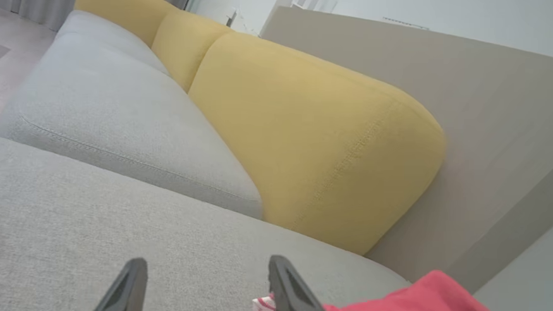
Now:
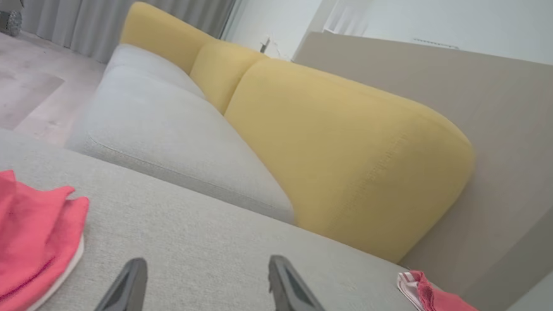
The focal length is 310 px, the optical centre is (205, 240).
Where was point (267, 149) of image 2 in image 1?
[233, 131]
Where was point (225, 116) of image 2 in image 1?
[189, 94]
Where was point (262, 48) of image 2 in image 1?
[228, 21]
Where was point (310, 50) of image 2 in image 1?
[279, 26]
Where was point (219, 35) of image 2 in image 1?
[183, 5]
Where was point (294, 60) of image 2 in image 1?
[261, 36]
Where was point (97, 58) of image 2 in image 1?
[49, 25]
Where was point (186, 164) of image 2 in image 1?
[141, 149]
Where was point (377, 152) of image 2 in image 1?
[350, 139]
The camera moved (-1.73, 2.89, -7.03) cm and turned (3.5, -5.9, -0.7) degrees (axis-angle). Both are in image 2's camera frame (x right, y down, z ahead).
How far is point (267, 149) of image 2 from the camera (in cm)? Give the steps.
Match in image 1: (233, 131)
Lens distortion: small
Corrected for the turn = (233, 131) rotated by (-3.5, 5.9, 0.7) degrees = (266, 151)
Disparity in y = 151 - 149 = 2 px, too small to triangulate
Depth by eye ≈ 110.2 cm
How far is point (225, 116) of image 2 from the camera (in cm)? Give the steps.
Match in image 1: (189, 94)
Lens distortion: small
Corrected for the turn = (189, 94) rotated by (-3.5, 5.9, 0.7) degrees = (223, 117)
Disparity in x = 223 - 225 = -2 px, too small to triangulate
Depth by eye ≈ 159.7 cm
